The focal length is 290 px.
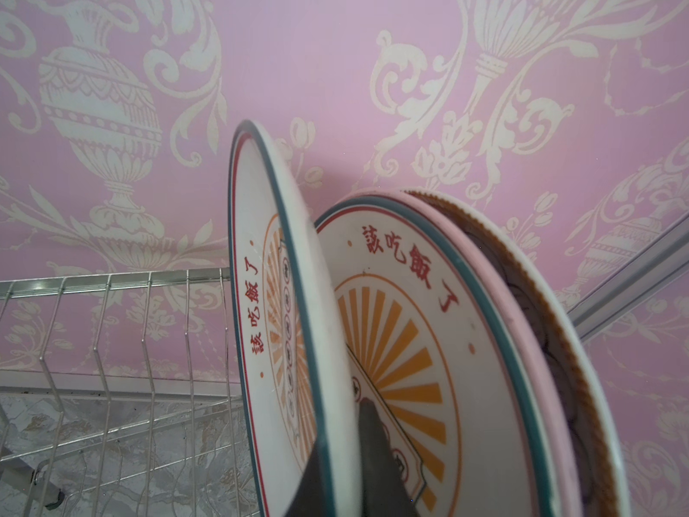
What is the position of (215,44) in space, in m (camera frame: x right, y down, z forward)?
(-0.090, -0.141, 0.202)

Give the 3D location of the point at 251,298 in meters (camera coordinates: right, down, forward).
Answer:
(-0.064, 0.026, 0.201)

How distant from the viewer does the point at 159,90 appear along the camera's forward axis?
0.22 m

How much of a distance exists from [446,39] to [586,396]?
0.23 metres

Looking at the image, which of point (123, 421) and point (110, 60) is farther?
point (123, 421)

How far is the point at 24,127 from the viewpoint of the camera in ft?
0.75

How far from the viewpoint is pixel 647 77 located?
23.1 centimetres

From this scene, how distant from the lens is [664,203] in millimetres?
318

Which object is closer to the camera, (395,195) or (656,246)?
(395,195)

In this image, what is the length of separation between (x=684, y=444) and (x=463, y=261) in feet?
1.56

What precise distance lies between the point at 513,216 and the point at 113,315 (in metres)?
0.50

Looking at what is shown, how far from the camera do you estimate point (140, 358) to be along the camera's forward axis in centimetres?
44.2

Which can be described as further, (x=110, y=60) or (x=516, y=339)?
(x=110, y=60)

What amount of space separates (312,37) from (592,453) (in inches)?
9.75

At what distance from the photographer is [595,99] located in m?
0.24

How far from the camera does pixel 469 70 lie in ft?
0.73

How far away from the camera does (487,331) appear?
81 millimetres
